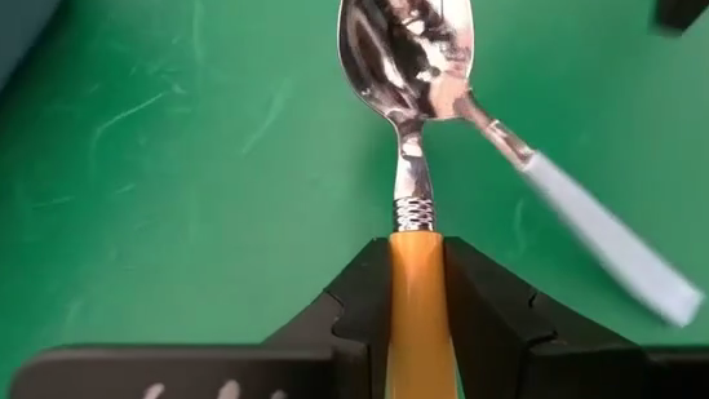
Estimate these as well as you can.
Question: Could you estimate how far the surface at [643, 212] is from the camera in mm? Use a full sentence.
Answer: The camera is separated from the surface at [643, 212] by 158 millimetres.

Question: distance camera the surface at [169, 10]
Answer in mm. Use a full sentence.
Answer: Seen from the camera, the surface at [169, 10] lies at a depth of 195 millimetres.

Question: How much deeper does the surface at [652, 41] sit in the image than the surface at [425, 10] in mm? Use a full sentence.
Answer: Along the optical axis, the surface at [652, 41] lies beyond the surface at [425, 10] by 71 millimetres.

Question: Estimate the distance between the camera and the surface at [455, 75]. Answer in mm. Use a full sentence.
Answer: The z-distance from the camera to the surface at [455, 75] is 112 millimetres.

